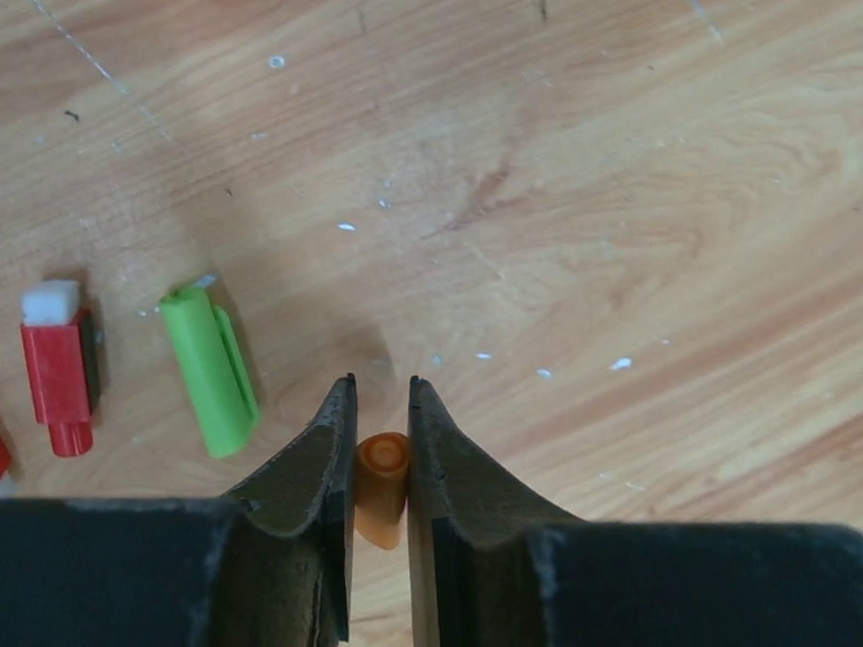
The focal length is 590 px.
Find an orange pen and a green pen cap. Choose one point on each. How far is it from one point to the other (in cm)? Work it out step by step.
Orange pen: at (382, 451), depth ≈ 12.4 cm
Green pen cap: at (217, 380), depth ≈ 14.1 cm
Gap across the image ≈ 4.2 cm
Depth gap = 14.1 - 12.4 = 1.7 cm
Distance = √(gap across the image² + depth gap²) = √(4.2² + 1.7²) = 4.5 cm
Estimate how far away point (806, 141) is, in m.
0.17
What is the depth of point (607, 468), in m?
0.20
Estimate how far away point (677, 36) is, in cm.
15.1
